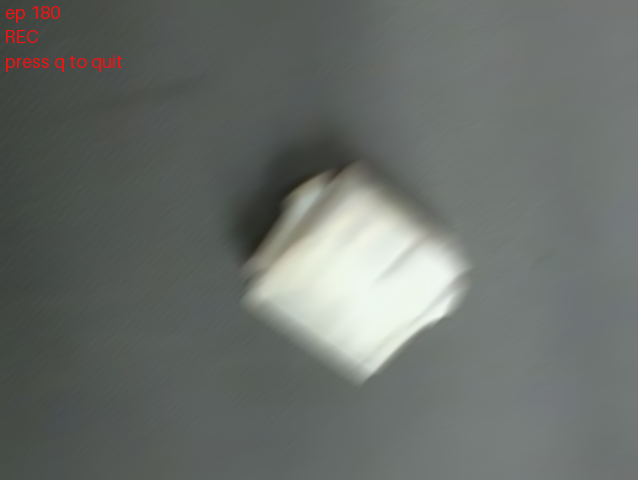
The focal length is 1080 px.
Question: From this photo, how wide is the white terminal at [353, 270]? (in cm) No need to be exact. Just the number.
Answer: 3

